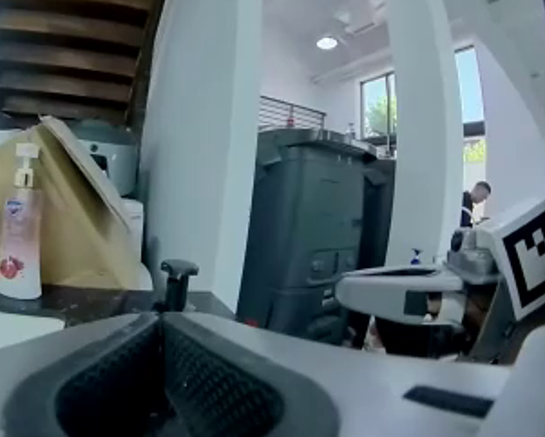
Prompt: What's the z-distance of the spot at (191, 296) from the camera in cm? Reply in plain English.
Response: Close to 53.8cm.

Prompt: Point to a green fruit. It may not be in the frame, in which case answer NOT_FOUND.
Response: NOT_FOUND

Prompt: Where in the image can you see a tall black bin? It may not be in the frame, in which case answer NOT_FOUND.
Response: (312, 236)

Prompt: Depth of the spot at (225, 234) from the viewer in cm? Reply in plain English.
Response: I'd say 82.5cm.

